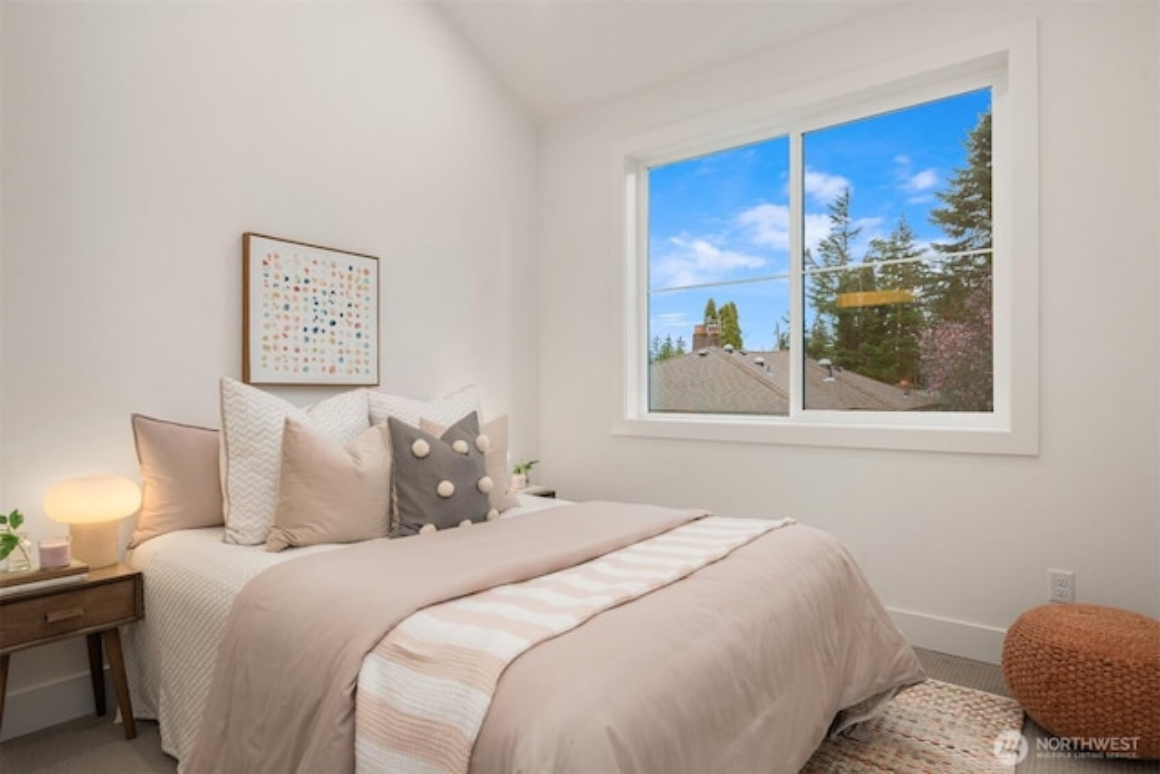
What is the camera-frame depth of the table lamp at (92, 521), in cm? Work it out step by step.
Opposite edges: (42, 505), (141, 505)
True size across the view: about 30.4 cm
Size in pixels = 141 - 42 = 99 px
Focal length: about 690 px
Distance from the camera = focal length * true size / size in pixels = 690 * 30.4 / 99 = 211.9 cm
